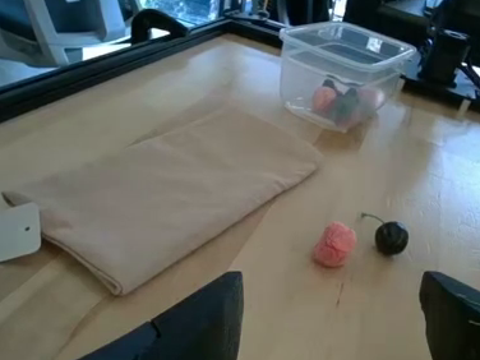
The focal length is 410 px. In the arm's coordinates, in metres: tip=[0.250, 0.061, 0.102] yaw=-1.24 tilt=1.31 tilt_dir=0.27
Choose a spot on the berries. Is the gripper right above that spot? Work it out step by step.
Berries: at (335, 245)
Going straight down, the gripper lands: below the image
Error right in the image: about 0.046 m
Error up in the image: about 0.146 m
Image right, in the arm's axes = (cos(yaw), sin(yaw)) = (cos(-1.24), sin(-1.24)) = (0.325, -0.946)
Image up, in the arm's axes = (-sin(yaw), cos(yaw)) = (0.946, 0.325)
Move = error right * image right + error up * image up = 0.046 * (0.325, -0.946) + 0.146 * (0.946, 0.325) = (0.153, 0.004) m
Goal = tip + move = (0.250, 0.061) + (0.153, 0.004) = (0.403, 0.065) m
Length of the move = sqrt(0.153^2 + 0.004^2) = 0.153 m
Lined up (within 0.02 m)? 0.153 >= 0.02, so no
